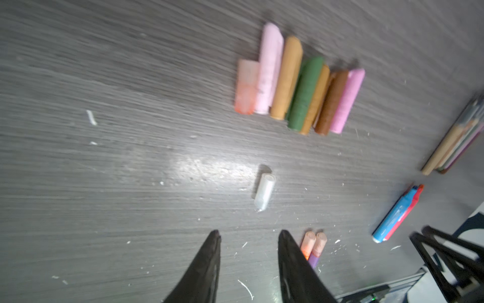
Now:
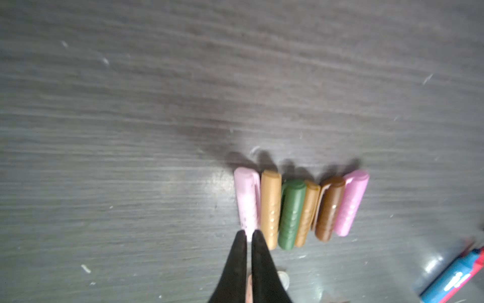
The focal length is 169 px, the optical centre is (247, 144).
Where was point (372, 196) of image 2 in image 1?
[359, 106]
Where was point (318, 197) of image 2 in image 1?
[325, 87]
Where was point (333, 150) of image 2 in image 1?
[343, 42]
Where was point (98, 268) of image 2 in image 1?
[105, 121]
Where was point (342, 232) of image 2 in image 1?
[337, 129]
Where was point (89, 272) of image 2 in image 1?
[94, 124]
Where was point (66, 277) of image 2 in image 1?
[65, 124]
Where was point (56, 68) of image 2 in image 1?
out of view
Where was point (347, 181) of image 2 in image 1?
[349, 73]
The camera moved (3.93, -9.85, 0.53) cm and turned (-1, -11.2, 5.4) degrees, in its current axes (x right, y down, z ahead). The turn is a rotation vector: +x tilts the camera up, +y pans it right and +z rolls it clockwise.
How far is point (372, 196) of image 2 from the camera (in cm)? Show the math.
Match in image 1: (359, 106)
Lens distortion: small
With the camera's turn undone = (359, 106) rotated by (1, 11.2, -5.4) degrees = (410, 82)
Disparity in y = 82 - 196 = -114 px
Pixels from centre = 82 - 144 = -62 px
Depth = (focal length * move down - pixels from centre * move ahead) / disparity = (169 * (-9.85) - (-62) * 0.53) / (-114) = (-1664.65 - (-32.86)) / (-114) = -1631.79 / (-114) = 14.3 cm
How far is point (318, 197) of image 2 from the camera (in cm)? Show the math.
Match in image 1: (325, 87)
Lens distortion: small
With the camera's turn undone = (325, 87) rotated by (1, 11.2, -5.4) degrees = (363, 67)
Disparity in y = 67 - 197 = -130 px
Pixels from centre = 67 - 144 = -77 px
Depth = (focal length * move down - pixels from centre * move ahead) / disparity = (169 * (-9.85) - (-77) * 0.53) / (-130) = (-1664.65 - (-40.81)) / (-130) = -1623.84 / (-130) = 12.5 cm
